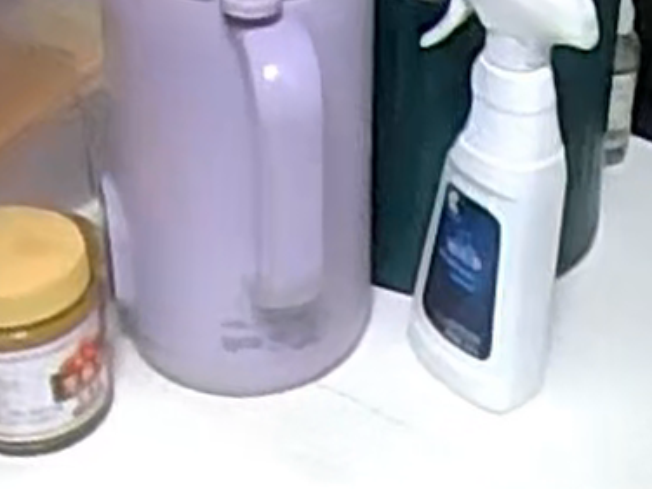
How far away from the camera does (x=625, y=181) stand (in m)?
1.00

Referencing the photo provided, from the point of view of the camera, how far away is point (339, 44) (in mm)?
681

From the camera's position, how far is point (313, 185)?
2.186ft

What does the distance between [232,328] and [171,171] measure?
0.09 meters

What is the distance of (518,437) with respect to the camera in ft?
2.54

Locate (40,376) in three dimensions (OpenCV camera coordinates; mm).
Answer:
(-141, 67, 722)

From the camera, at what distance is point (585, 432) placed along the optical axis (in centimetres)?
77.4

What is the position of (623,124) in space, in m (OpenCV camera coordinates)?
(0.216, -0.088, 0.980)

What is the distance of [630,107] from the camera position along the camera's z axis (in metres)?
0.98

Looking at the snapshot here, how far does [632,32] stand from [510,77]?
0.32m

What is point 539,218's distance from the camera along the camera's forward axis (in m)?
0.70

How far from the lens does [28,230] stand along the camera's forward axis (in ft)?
2.40

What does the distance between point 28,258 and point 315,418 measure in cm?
18.4

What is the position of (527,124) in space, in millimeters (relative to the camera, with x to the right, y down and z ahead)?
(99, -60, 672)

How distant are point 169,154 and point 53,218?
0.228 ft

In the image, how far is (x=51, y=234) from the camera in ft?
2.41

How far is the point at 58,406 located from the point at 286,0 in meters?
0.25

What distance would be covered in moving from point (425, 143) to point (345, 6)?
14.4cm
